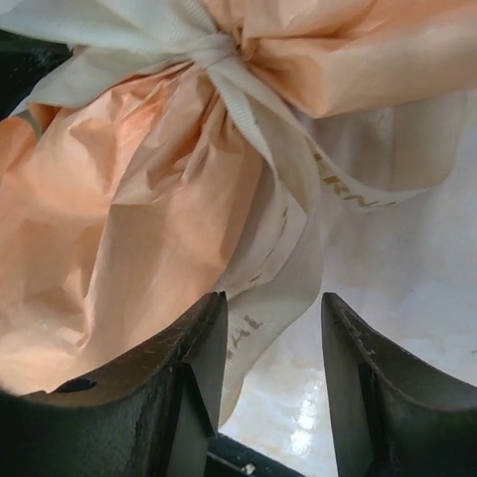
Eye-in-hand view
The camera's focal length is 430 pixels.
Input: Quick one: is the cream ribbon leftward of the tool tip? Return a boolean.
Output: true
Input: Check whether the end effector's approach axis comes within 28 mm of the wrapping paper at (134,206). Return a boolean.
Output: false
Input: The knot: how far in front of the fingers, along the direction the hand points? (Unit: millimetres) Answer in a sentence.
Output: For the fingertips to be even with the knot, the arm must advance 43 mm.
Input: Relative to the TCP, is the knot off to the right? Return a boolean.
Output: false
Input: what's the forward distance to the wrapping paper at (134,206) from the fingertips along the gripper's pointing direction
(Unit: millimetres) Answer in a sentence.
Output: Moving straight along its axis, the tool tip reaches the level of the wrapping paper at (134,206) after 19 mm.
